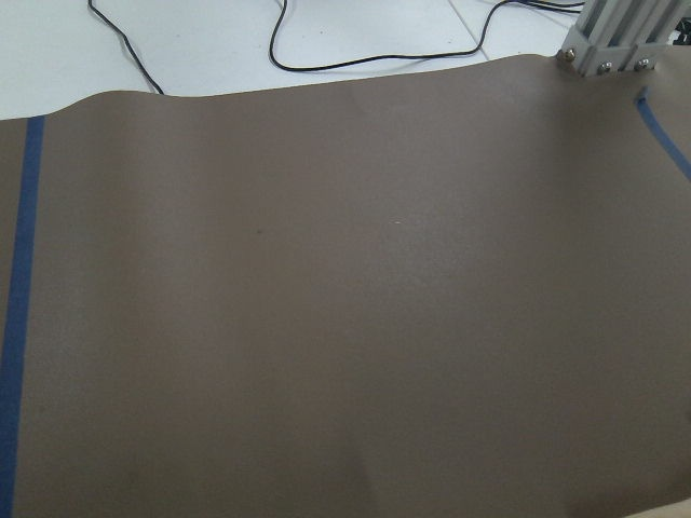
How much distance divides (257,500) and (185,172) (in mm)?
185

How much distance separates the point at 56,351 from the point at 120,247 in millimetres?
60

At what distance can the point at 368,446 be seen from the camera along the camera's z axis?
216 mm

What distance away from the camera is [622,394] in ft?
0.776

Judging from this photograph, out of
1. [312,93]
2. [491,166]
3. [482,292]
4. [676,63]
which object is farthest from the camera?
[676,63]

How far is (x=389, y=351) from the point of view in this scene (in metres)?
0.241

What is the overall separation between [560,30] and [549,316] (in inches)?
19.12

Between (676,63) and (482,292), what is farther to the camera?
(676,63)

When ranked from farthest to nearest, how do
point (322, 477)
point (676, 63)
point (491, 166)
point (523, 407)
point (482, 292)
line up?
point (676, 63)
point (491, 166)
point (482, 292)
point (523, 407)
point (322, 477)

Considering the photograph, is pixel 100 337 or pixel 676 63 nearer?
pixel 100 337

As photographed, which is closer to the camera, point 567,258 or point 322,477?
point 322,477

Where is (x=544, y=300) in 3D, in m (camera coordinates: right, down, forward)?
(0.104, 0.020, 0.263)

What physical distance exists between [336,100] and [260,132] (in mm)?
58

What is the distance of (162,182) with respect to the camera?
28.9 centimetres

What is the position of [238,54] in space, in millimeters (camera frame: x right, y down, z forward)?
(-114, -219, 531)

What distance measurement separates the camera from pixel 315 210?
11.25 inches

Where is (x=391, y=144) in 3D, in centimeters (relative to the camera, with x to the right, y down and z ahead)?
(2.9, -7.5, 32.0)

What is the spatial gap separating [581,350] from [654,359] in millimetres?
37

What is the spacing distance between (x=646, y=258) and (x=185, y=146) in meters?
0.277

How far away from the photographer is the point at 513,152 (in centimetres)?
32.3

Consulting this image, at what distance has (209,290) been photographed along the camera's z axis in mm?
253

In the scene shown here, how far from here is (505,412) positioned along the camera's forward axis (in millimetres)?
228

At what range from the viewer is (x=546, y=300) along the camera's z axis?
0.862 ft
